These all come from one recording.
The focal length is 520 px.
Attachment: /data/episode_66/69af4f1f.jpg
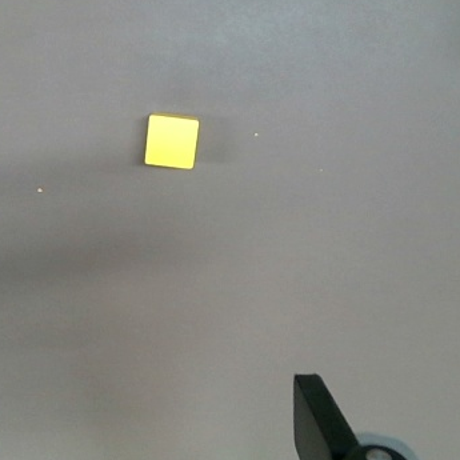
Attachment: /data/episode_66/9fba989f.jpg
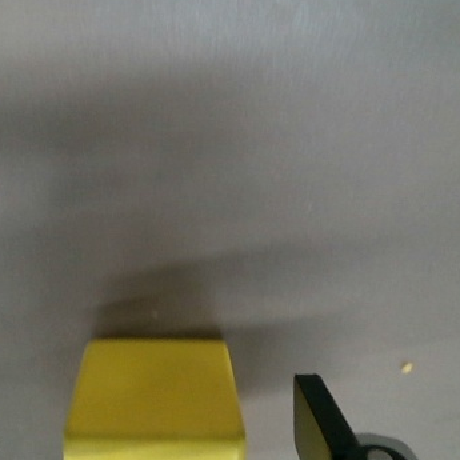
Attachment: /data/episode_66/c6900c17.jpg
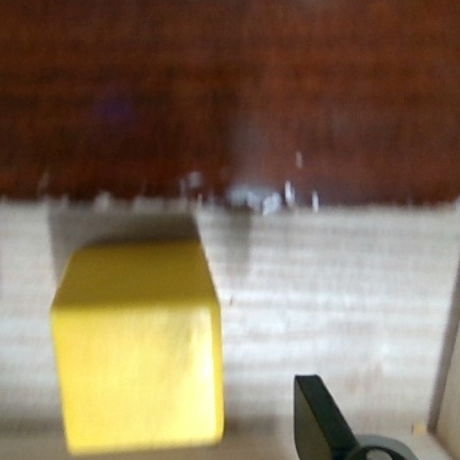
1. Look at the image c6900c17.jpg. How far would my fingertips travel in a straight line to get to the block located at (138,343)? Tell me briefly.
About 24 mm from the block located at (138,343).
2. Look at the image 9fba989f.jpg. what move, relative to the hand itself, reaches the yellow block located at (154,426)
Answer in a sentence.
It's 4 mm right, 1 mm down and 22 mm back.
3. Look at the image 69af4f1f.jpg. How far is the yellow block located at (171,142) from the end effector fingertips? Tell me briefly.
369 mm.
